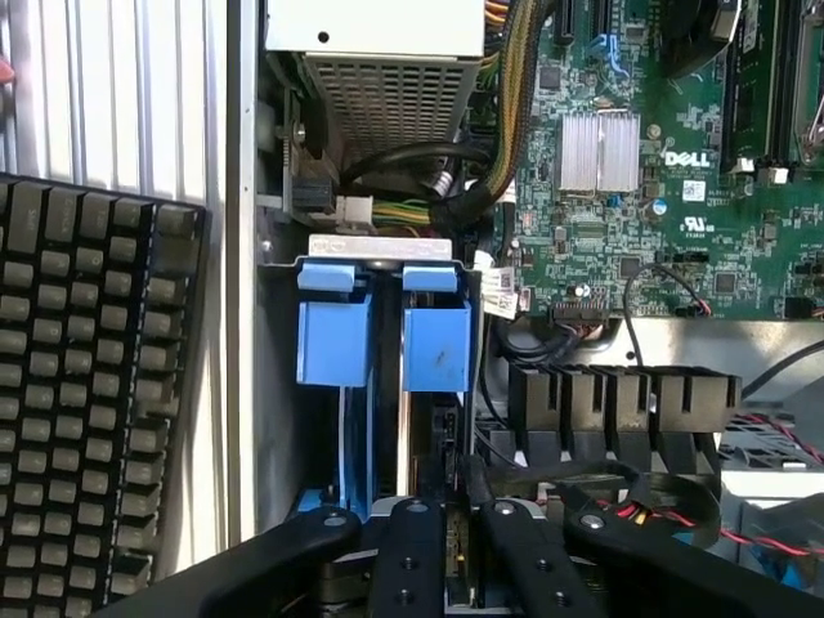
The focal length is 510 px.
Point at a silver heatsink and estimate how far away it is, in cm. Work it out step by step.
Location: (599, 147)
Endpoints: (559, 151), (639, 153)
Apparent size = √((639 - 559)² + (153 - 151)²) = 80 px
Actual size ≈ 4.5 cm
Distance = focal length × actual size / apparent size = 510 × 4.5 / 80 = 28.7 cm
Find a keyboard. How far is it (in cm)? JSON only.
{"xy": [101, 267], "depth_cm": 28.1}
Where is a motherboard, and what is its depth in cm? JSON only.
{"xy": [697, 180], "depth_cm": 29.5}
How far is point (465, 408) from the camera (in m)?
0.168
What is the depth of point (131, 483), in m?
0.295
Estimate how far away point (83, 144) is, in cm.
31.0
